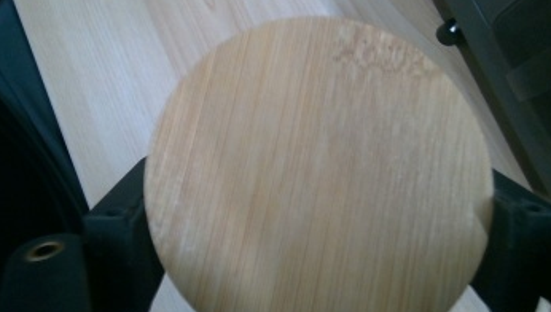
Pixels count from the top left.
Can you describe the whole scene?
A round piece of pale wood with straight grain lines is close to the camera, between dark gripper parts at the left and right. Behind it is a light wood-grain surface. Something dark runs along the left edge, and a dark grey object with a small black round part sits in the top right corner.
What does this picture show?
A round, light wooden disc fills most of the view, with dark gripper parts on both sides and a pale wood-grain surface behind it.
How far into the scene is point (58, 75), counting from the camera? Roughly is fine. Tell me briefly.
Somewhere near 23 centimeters.
